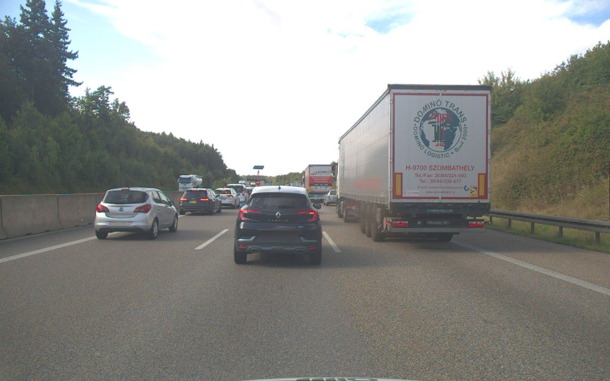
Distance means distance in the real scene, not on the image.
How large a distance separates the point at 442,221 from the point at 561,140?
18921mm

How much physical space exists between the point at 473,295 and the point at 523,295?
738 millimetres

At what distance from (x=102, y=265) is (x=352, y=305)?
223 inches

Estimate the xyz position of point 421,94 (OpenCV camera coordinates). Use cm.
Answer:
(273, -218, 1257)

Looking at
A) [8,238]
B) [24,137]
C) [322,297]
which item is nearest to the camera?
[322,297]

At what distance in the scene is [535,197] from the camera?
26137 mm

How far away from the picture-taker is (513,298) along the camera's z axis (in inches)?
291

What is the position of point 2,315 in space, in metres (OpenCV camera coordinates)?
(-3.72, 1.47, 6.20)

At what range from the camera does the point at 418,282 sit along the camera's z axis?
866cm

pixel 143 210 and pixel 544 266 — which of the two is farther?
pixel 143 210

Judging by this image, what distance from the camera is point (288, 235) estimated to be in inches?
389

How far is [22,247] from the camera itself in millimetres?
12719

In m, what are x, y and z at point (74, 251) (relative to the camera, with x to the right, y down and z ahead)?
(-5.57, 1.45, 12.14)

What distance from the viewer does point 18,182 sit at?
55828 millimetres

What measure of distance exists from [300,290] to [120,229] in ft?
27.5

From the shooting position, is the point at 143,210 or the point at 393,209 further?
the point at 143,210

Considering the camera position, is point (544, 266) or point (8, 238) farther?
point (8, 238)

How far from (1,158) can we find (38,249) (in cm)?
4741

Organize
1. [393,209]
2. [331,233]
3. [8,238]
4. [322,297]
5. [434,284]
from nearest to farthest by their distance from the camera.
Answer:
[322,297] < [434,284] < [393,209] < [8,238] < [331,233]

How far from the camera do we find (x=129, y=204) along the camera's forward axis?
14525mm

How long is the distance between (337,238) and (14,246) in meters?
8.85

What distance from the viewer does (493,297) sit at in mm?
7470

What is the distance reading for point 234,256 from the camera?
11.7 m
